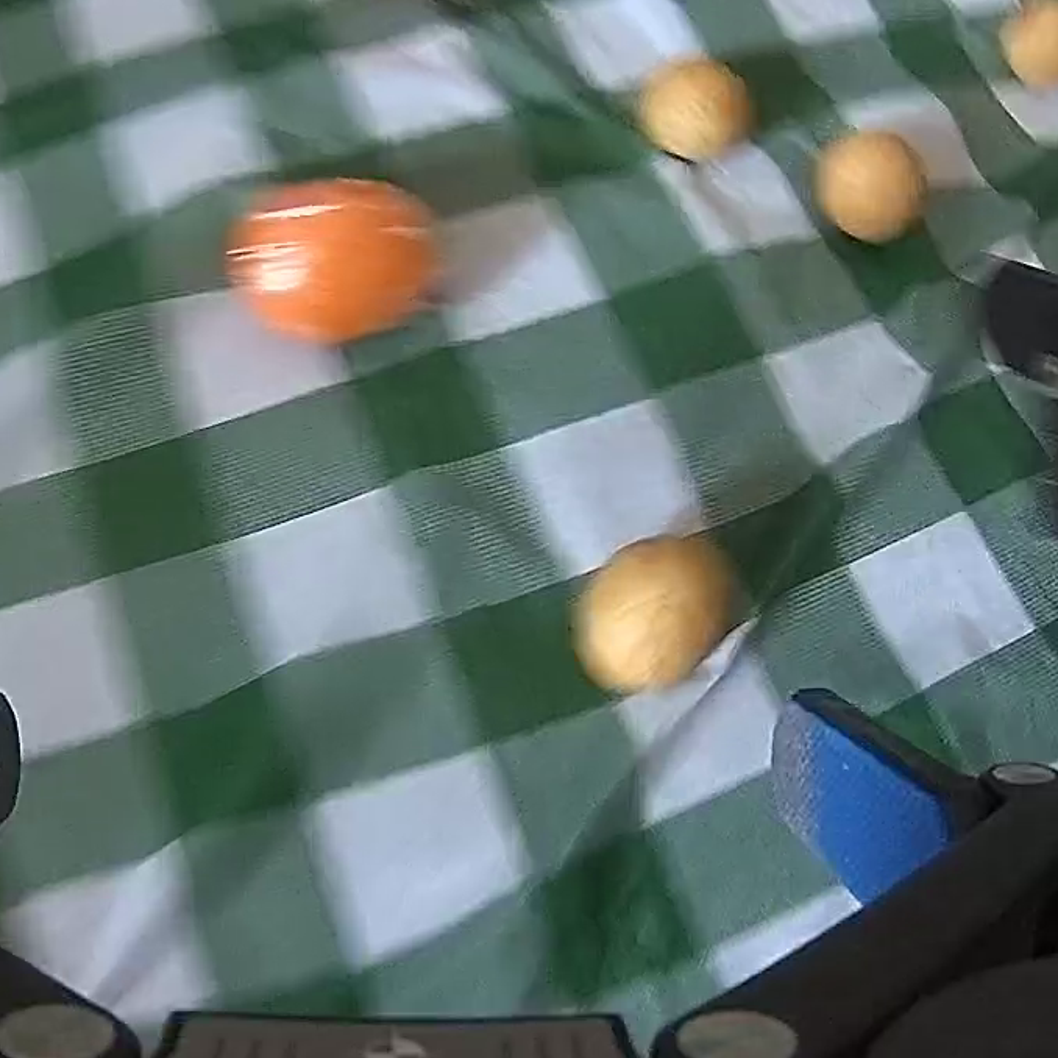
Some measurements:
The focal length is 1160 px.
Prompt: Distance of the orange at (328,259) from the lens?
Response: 23.5 cm

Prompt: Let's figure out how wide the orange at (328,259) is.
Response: 4.4 cm

